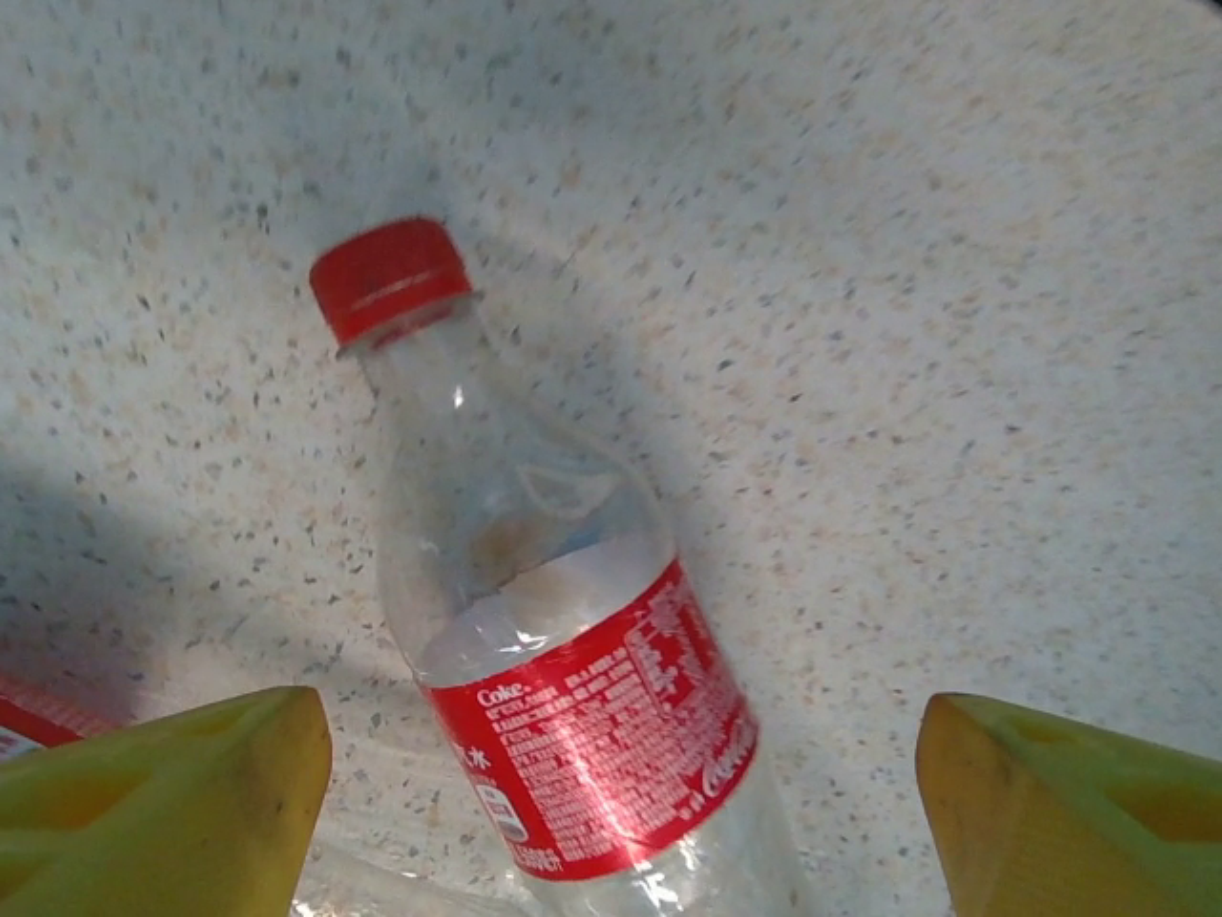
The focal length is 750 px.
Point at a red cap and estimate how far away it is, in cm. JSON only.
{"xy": [396, 268], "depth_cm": 14.0}
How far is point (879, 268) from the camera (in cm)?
22.1
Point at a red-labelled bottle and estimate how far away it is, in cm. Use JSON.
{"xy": [554, 635], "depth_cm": 13.4}
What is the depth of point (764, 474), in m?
0.21
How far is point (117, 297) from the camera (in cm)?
16.5
